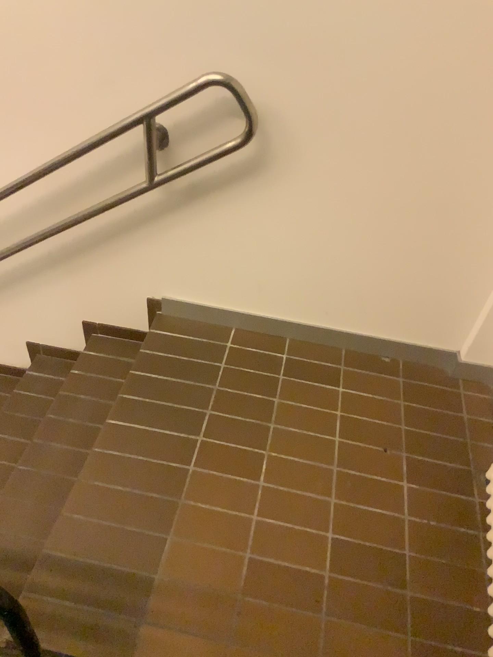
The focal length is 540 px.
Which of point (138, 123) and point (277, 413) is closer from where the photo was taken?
point (138, 123)

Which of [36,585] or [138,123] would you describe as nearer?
[36,585]

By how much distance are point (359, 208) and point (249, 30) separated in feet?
1.89

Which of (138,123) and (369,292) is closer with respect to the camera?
(138,123)

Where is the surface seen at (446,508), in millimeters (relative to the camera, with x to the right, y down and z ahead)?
(573, 531, 1545)

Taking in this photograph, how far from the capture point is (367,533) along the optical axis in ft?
4.81

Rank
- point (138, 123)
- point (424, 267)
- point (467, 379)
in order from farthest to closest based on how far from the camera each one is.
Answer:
point (467, 379) → point (424, 267) → point (138, 123)

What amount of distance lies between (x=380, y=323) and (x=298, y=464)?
0.60 meters

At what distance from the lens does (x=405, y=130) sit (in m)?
1.44

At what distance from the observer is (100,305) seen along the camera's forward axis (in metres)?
2.11

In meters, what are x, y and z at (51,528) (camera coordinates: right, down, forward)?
(-0.51, 0.54, 1.43)

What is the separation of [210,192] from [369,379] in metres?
0.84

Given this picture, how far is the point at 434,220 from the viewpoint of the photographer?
1.60 metres

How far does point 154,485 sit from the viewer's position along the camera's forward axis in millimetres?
1521

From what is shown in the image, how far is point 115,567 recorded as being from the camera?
4.39 ft

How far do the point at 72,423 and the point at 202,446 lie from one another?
52cm

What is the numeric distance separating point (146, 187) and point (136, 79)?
1.07 ft

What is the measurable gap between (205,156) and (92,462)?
94 cm

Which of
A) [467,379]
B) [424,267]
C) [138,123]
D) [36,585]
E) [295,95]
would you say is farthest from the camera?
[467,379]

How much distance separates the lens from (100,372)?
2051 mm

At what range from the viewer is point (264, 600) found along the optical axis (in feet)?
4.30

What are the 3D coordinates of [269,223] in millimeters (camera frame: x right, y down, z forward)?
(76, -312, 1721)

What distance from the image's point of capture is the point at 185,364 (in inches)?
74.1
